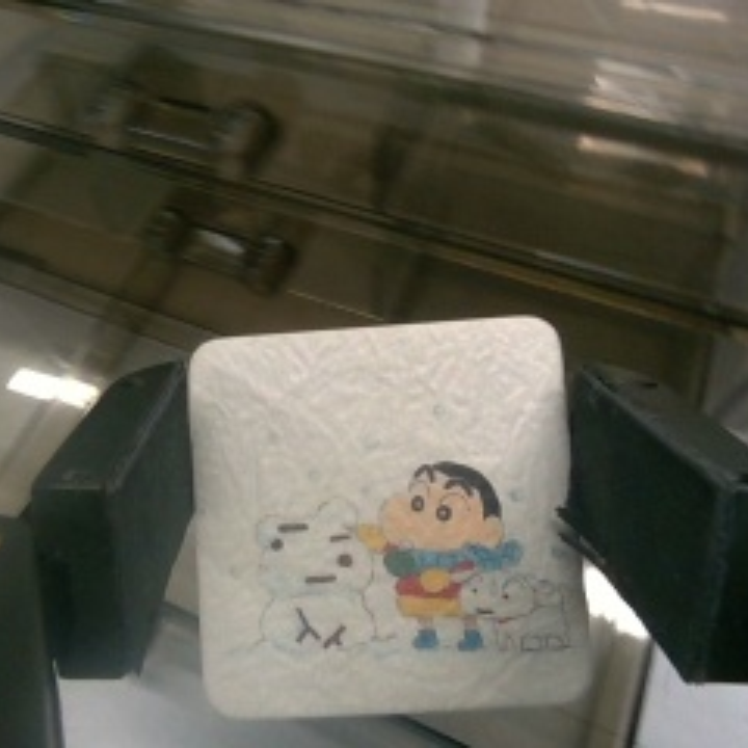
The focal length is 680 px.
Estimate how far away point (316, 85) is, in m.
0.11
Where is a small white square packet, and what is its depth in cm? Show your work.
Location: (391, 571)
Edges: (373, 327), (399, 709)
Span in the image = √((399 − 373)² + (709 − 327)²) = 383 px
True span ≈ 4.9 cm
Depth = focal length × true span / span in the image = 680 × 4.9 / 383 = 8.7 cm
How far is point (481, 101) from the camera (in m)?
0.10
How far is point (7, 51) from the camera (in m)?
0.14
